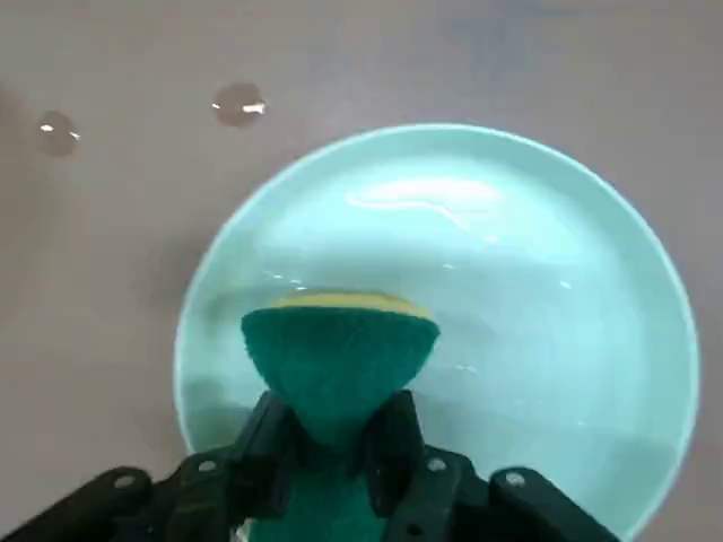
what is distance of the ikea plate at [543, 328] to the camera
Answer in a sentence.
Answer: The ikea plate at [543, 328] appears at a camera distance of 165 mm.
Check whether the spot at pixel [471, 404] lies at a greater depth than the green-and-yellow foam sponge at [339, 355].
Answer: Yes.
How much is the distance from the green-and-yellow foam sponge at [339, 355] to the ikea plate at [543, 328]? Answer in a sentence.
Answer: The estimated distance from the ikea plate at [543, 328] to the green-and-yellow foam sponge at [339, 355] is 86 mm.
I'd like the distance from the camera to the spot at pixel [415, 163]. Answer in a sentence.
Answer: Looking through the camera, the spot at pixel [415, 163] is about 155 mm away.
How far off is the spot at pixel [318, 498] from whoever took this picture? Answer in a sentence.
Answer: The camera's distance to the spot at pixel [318, 498] comes out to 126 mm.
